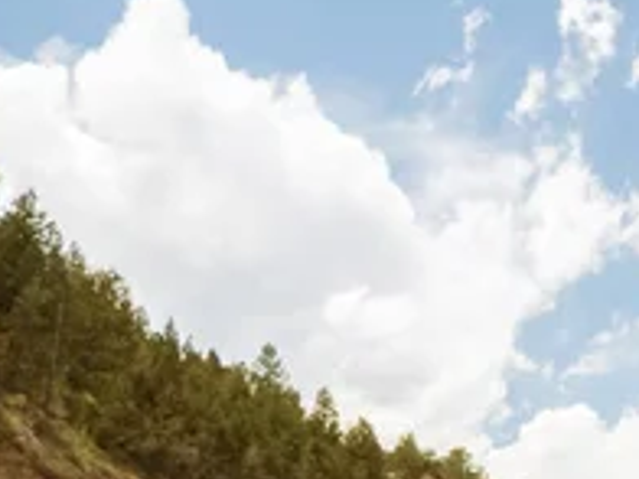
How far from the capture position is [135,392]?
3113 inches

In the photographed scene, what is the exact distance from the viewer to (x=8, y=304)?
66951mm

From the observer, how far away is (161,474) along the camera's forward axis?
7500 cm

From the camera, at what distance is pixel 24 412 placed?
58.6m

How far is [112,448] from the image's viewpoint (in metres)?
71.9

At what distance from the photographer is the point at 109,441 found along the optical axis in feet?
233

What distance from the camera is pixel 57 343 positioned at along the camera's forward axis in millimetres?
66077
